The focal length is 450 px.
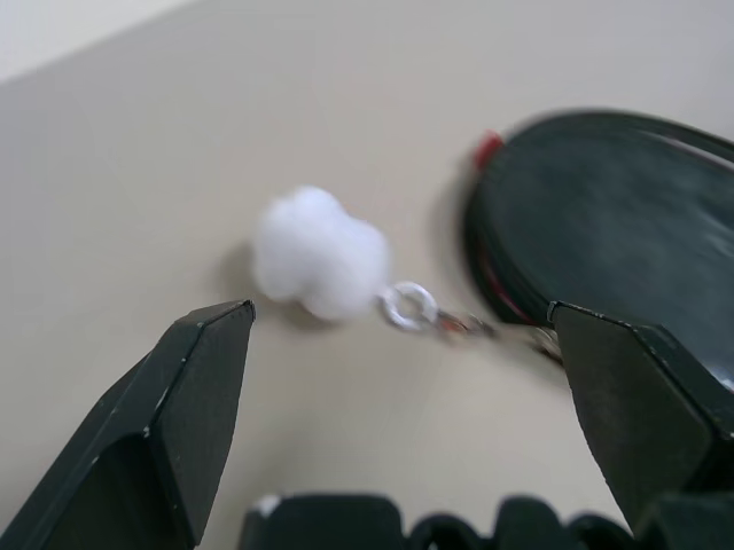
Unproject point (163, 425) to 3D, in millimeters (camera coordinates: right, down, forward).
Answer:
(-27, 20, 60)

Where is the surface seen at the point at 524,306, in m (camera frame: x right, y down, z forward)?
(0.070, 0.013, 0.201)

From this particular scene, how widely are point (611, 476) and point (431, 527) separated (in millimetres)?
39

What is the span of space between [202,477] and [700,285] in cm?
23.2

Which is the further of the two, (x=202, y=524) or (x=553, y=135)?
(x=553, y=135)

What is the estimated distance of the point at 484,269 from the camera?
217mm

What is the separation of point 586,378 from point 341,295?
114 mm

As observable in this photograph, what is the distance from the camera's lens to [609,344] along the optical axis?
0.081 m

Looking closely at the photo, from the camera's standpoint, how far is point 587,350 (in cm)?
8.9

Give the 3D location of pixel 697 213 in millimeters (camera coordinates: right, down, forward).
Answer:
(174, -33, 235)

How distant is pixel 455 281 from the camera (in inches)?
8.71

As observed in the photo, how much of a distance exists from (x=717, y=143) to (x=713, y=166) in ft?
0.069

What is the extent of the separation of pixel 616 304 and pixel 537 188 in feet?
0.251

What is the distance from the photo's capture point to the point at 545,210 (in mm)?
239

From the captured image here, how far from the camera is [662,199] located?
0.242 meters

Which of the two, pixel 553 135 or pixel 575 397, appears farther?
pixel 553 135

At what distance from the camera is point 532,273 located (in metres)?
0.212

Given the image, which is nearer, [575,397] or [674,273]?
[575,397]

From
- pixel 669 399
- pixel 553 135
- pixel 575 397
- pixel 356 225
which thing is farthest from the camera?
pixel 553 135

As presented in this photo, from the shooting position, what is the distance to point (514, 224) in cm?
23.1

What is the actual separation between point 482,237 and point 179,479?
0.619 feet

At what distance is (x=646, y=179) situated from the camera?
250 mm

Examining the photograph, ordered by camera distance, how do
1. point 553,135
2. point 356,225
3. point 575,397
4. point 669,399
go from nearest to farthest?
1. point 669,399
2. point 575,397
3. point 356,225
4. point 553,135
